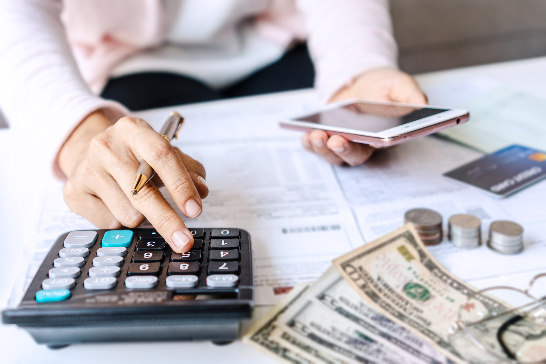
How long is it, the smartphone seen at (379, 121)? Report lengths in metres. 0.134 metres
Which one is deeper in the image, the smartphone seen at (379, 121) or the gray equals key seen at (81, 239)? The smartphone
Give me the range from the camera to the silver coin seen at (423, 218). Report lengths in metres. 0.396 metres
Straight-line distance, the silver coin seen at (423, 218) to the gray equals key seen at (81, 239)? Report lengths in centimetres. 21.7 centimetres
